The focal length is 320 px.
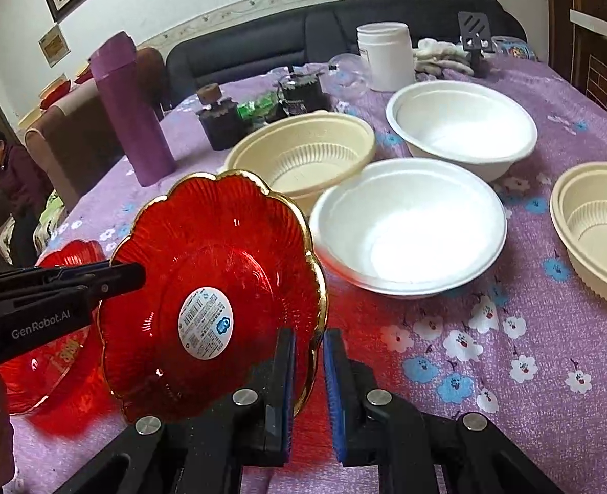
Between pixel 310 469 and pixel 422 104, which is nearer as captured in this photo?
pixel 310 469

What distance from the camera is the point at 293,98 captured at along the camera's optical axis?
42.0cm

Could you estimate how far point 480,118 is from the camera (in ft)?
0.964

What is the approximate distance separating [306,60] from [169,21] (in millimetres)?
881

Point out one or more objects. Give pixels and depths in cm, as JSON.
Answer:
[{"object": "white sticker", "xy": [209, 293], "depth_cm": 17.9}]

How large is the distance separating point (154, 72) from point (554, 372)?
2000 mm

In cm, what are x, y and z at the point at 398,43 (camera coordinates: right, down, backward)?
(14.5, -31.1, -39.2)

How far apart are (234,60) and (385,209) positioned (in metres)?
1.493

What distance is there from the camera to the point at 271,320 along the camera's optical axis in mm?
164

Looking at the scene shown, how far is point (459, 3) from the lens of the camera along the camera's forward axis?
977mm

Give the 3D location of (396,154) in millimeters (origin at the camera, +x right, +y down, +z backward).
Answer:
(95, -95, -304)

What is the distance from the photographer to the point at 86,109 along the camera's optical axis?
109.4 centimetres

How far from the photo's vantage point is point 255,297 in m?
0.171

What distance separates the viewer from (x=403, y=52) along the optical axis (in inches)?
15.91

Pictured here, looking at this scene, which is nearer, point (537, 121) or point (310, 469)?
point (310, 469)

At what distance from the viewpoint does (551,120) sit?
1.002 feet

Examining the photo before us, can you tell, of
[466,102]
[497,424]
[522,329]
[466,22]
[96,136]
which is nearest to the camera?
[497,424]

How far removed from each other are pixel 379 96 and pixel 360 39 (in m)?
0.099
